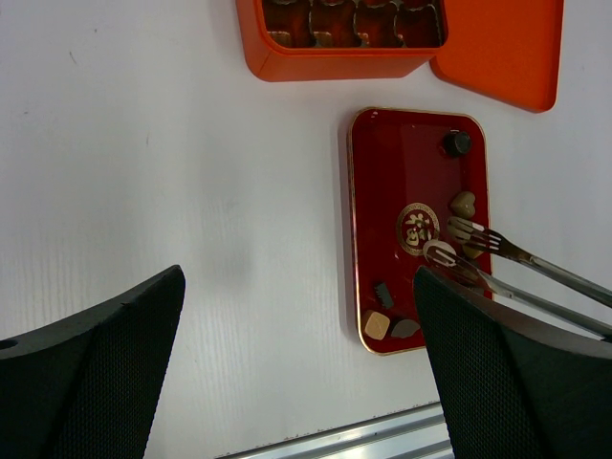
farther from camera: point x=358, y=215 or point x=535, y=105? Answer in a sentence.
Between point x=358, y=215 and point x=535, y=105, the one lying at greater depth is point x=535, y=105.
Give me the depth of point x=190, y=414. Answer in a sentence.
The estimated depth of point x=190, y=414 from the camera is 31.3 centimetres.
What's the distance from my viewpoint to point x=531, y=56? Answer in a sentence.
The range from the camera to point x=531, y=56 is 45.8 centimetres.
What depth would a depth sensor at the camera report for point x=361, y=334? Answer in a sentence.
In this image, the depth of point x=361, y=334 is roughly 35.6 centimetres.
